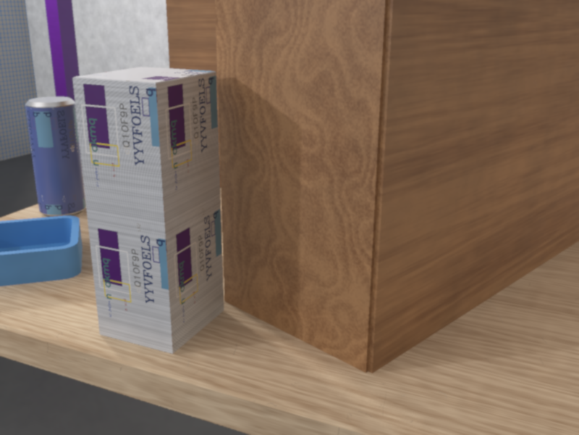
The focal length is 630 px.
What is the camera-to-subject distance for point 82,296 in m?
0.545

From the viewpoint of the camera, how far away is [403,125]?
1.287 feet

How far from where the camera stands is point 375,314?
1.382 feet

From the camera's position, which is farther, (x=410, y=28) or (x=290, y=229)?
(x=290, y=229)

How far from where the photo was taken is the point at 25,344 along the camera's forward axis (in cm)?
48.9

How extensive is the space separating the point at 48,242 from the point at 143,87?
1.040ft

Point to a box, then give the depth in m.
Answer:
(153, 201), 0.423 m

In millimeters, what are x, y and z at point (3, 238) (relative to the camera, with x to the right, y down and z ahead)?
(-289, 22, 638)

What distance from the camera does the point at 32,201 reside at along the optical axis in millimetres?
3496

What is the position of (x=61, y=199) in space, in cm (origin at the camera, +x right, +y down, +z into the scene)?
(-26.3, -2.1, 72.8)

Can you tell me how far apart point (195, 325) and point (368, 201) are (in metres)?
0.173

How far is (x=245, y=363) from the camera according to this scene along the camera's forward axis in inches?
17.60

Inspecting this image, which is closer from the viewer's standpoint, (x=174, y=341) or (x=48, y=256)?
(x=174, y=341)

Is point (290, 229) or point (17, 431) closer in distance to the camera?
point (290, 229)

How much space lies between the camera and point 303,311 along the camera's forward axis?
468 millimetres

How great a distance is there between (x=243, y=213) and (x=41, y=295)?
0.657 feet

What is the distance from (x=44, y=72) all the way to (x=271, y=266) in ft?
14.521

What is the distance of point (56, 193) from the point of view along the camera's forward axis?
725mm
